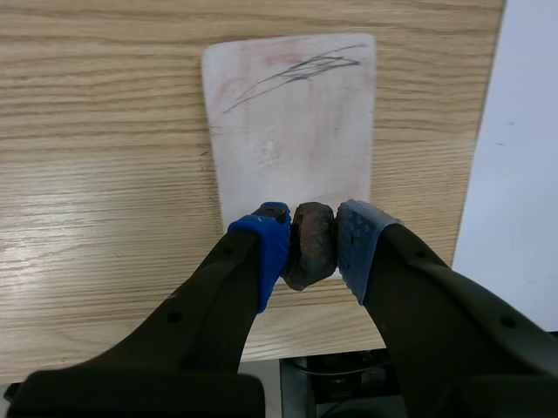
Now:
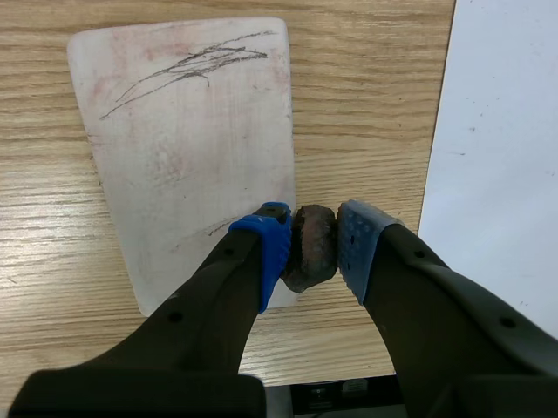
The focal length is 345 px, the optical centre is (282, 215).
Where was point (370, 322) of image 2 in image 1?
hidden
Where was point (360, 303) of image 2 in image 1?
on the gripper
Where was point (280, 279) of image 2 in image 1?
on the gripper
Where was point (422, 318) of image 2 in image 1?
on the gripper
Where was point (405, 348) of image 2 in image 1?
on the gripper
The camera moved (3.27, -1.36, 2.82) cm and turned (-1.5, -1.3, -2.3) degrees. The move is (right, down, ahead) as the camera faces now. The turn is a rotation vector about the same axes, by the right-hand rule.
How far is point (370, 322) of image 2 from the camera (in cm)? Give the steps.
Same point in image 1: hidden, so can't triangulate
Estimated depth ~ 15.0 cm
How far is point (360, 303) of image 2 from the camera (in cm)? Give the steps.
Same point in image 1: it moves with the camera, so can't triangulate
Estimated depth ~ 12.5 cm
